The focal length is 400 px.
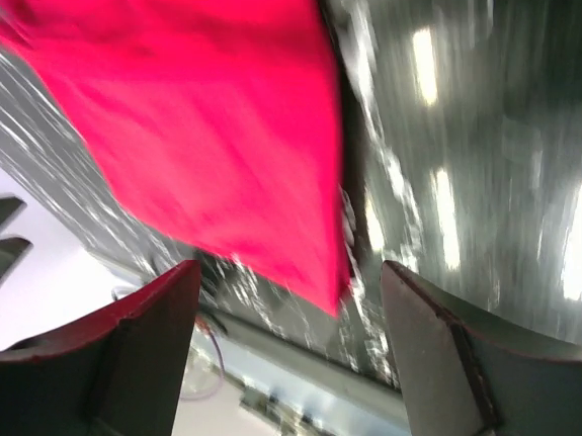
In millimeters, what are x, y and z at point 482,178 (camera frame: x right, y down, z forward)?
(74, -15, 152)

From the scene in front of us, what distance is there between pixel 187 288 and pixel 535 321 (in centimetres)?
17.7

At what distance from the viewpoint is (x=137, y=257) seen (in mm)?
622

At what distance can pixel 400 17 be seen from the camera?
0.12 m

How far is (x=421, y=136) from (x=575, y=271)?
0.285 feet

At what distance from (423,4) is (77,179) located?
0.45 meters

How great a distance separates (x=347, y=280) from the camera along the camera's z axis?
27.1 centimetres

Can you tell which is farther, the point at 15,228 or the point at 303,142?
the point at 15,228

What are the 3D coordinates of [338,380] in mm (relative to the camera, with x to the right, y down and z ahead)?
(62, 214, 519)

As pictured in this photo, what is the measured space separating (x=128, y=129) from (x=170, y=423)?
0.637 ft

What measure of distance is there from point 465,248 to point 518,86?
0.09m

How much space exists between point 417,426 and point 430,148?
0.10 m

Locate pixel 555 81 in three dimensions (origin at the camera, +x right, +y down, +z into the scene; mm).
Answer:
(76, -39, 112)

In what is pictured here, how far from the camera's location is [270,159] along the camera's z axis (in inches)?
7.72

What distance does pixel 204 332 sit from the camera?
2.483ft

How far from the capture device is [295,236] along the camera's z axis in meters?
0.24

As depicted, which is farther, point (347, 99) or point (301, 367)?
point (301, 367)

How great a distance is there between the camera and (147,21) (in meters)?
0.16

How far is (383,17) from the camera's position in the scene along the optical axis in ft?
0.41

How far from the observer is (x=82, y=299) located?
2.897ft

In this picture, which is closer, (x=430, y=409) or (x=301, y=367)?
(x=430, y=409)

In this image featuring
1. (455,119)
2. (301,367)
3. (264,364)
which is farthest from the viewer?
(264,364)

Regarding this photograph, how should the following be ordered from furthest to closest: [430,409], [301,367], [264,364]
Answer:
[264,364] → [301,367] → [430,409]
